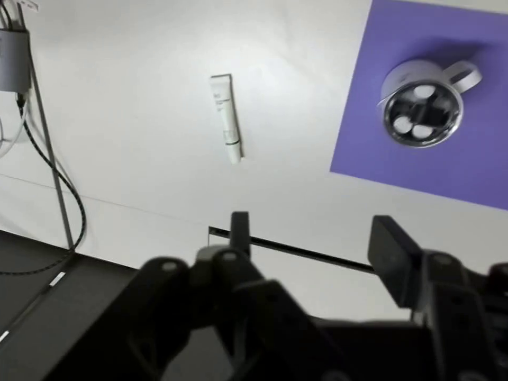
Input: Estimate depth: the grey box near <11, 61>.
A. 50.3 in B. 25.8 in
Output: B. 25.8 in
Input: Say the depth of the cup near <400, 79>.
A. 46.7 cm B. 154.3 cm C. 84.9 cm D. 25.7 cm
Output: A. 46.7 cm
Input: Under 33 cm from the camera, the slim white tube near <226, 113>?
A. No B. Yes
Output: A. No
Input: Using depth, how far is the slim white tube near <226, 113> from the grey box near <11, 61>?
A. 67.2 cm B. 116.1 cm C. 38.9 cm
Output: C. 38.9 cm
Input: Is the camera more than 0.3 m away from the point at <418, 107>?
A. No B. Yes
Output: B. Yes
